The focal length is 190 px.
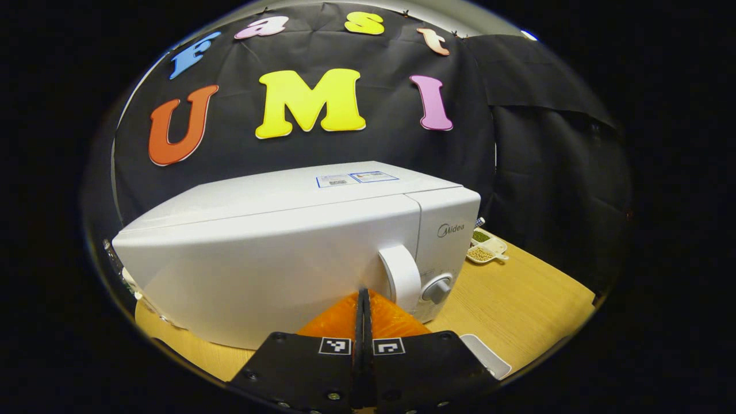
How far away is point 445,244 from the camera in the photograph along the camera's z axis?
146mm

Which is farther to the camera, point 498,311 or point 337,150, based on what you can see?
point 337,150

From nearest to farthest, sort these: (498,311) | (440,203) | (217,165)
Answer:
1. (440,203)
2. (498,311)
3. (217,165)

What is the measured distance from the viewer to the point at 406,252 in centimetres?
12.4

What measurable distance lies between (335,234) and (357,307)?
0.059 m

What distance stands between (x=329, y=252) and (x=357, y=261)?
22 mm

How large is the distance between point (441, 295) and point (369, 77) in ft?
2.351

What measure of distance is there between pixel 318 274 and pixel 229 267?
0.211ft

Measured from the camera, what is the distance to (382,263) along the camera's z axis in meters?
0.129

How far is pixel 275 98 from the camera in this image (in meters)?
0.415

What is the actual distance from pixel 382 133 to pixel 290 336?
63.1 centimetres

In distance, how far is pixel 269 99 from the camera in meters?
0.407

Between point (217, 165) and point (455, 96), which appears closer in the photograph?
point (217, 165)

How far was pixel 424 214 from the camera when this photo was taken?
126 millimetres

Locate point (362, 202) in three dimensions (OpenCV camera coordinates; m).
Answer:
(-0.003, -0.006, 0.128)

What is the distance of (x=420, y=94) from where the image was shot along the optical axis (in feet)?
1.833

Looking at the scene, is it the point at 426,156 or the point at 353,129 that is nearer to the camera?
the point at 353,129

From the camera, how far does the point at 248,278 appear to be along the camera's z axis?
99 mm

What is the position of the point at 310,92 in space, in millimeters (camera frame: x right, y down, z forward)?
(-178, -420, 451)

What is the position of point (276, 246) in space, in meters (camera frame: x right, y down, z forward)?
(-0.054, 0.026, 0.099)

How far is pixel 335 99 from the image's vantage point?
1.603 ft

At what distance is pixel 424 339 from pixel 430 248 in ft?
0.294

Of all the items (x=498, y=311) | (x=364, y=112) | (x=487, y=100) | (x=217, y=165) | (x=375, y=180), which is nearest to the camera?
(x=375, y=180)
